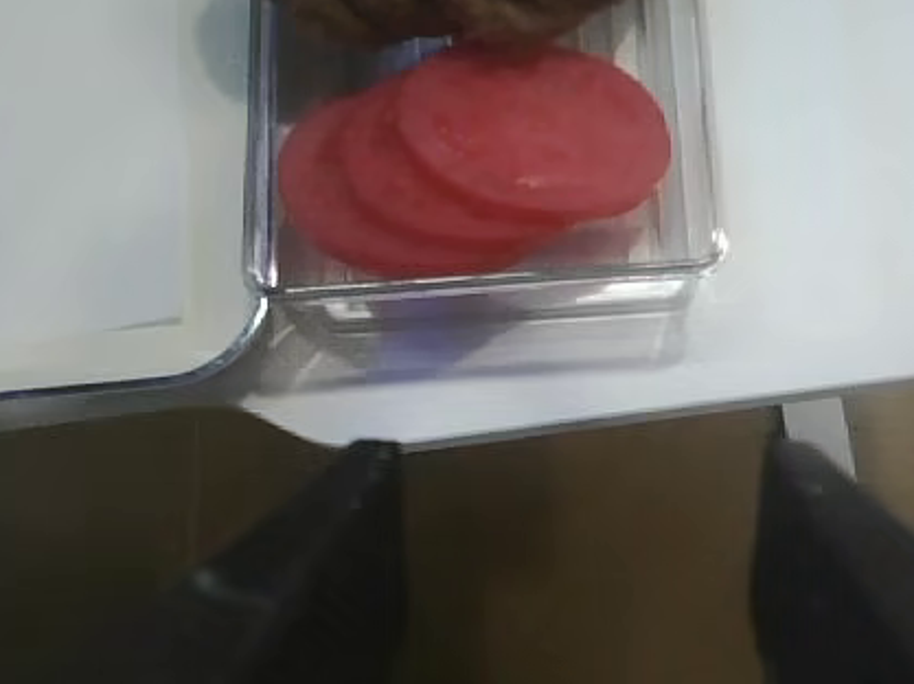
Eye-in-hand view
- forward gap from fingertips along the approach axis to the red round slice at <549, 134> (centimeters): 21.2
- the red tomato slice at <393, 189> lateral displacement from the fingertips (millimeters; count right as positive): -52
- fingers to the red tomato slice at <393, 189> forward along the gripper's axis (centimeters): 18.8
